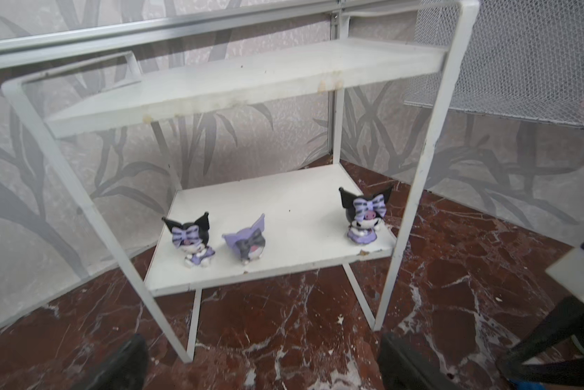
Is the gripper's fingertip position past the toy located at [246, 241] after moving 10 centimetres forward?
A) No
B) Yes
A
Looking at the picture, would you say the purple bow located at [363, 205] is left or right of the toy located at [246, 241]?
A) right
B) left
A
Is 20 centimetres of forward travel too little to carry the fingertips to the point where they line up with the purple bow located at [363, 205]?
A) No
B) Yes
A
